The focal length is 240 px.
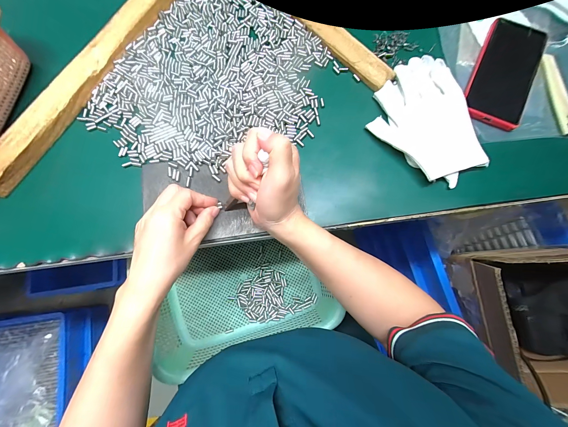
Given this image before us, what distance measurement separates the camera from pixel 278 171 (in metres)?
0.211

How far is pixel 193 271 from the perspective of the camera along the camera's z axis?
1.420ft

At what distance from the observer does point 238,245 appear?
44.6 cm

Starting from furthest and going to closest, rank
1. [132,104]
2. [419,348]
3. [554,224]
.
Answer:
[554,224] > [132,104] > [419,348]

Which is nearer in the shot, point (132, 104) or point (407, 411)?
point (407, 411)

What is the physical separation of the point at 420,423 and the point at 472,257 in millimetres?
389

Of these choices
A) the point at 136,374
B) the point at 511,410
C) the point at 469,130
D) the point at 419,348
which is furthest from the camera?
the point at 469,130

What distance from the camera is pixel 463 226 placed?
0.514 m

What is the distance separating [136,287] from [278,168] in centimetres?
18.5

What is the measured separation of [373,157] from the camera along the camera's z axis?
321 mm

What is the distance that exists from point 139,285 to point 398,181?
1.063 feet

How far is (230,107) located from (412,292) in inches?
12.82

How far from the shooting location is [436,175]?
298mm

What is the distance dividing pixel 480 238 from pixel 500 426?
51.0cm

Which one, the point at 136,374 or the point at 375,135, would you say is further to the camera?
the point at 375,135

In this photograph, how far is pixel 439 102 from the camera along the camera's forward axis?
0.323m

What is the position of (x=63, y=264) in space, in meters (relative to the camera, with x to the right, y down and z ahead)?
(-0.274, 0.064, 0.301)

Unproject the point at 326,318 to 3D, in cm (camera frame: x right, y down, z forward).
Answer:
(6.3, 15.7, 36.2)

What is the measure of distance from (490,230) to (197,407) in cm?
66.1

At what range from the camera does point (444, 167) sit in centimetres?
30.2

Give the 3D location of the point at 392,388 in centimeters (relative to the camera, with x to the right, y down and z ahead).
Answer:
(8.2, 13.2, 18.3)

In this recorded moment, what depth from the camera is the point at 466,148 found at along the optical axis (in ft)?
0.995

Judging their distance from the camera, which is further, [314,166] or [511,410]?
[314,166]
